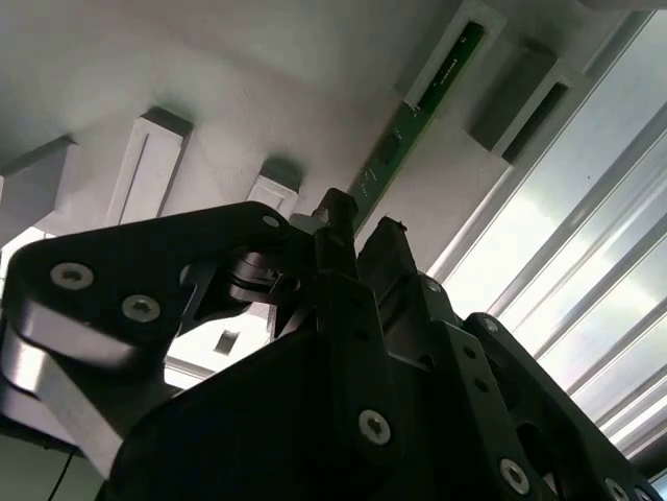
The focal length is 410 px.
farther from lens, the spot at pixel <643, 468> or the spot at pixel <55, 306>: the spot at pixel <643, 468>
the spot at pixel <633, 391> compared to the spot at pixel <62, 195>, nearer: the spot at pixel <62, 195>
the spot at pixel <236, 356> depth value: 233 millimeters
